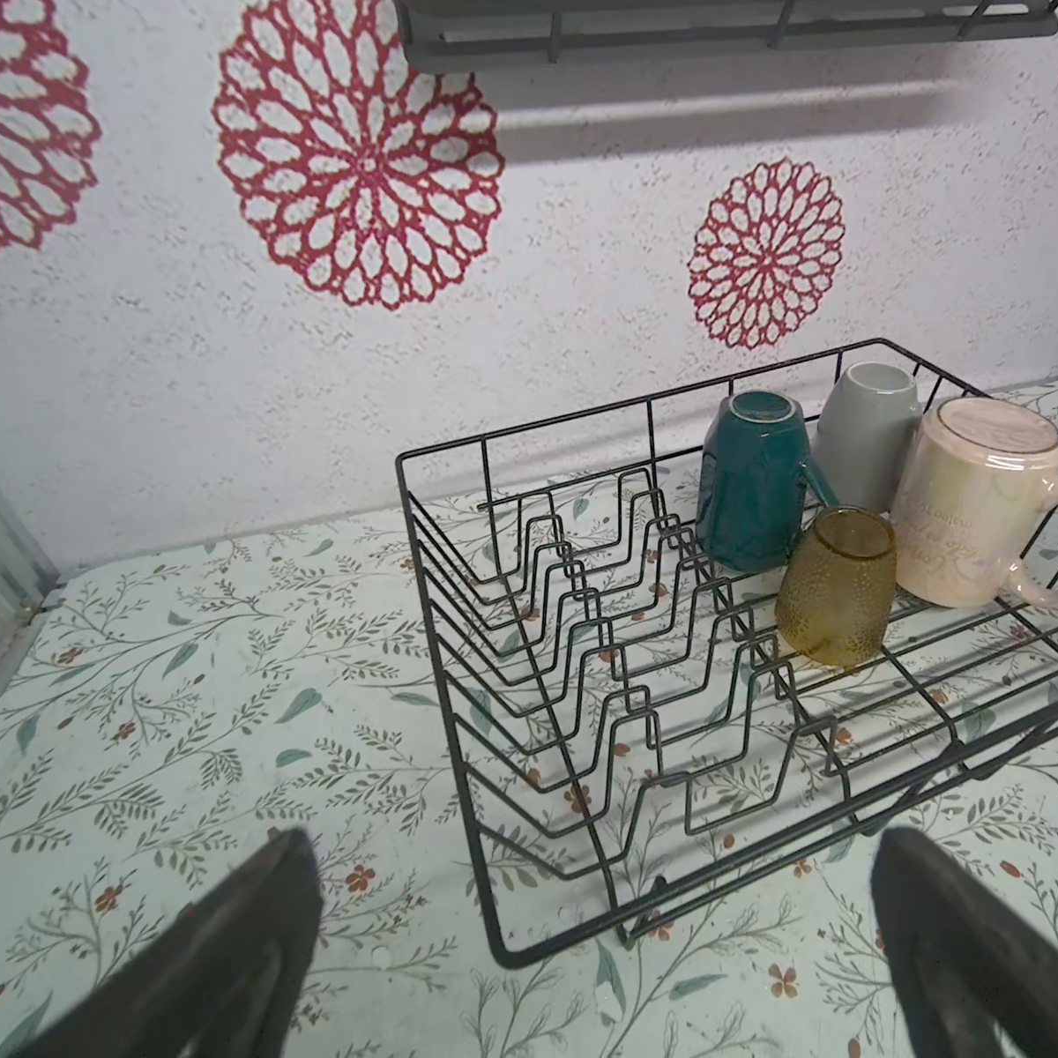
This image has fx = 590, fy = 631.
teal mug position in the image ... column 752, row 495
